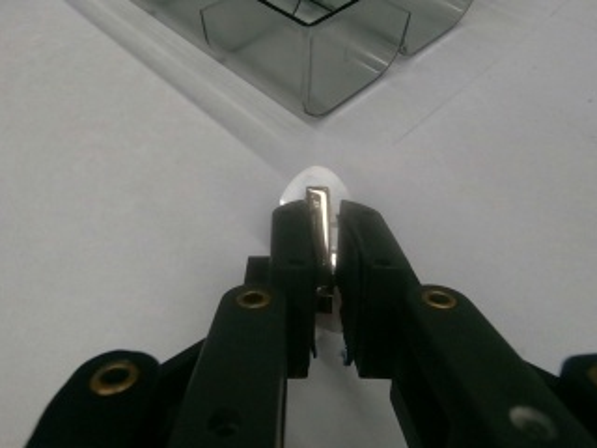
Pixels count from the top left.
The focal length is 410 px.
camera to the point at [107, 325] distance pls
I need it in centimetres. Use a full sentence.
Measured from the camera, the point at [107, 325] is 12 centimetres away.
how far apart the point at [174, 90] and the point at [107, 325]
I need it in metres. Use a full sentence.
In the real scene, the point at [174, 90] and the point at [107, 325] are separated by 0.11 metres, point to point.
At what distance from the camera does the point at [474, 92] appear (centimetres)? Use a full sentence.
The camera sees the point at [474, 92] at a depth of 18 centimetres.
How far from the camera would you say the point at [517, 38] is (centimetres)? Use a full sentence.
Relative to the camera, the point at [517, 38] sits at a depth of 20 centimetres.
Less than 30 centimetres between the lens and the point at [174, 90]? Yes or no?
yes
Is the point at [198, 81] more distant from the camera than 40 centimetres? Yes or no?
no
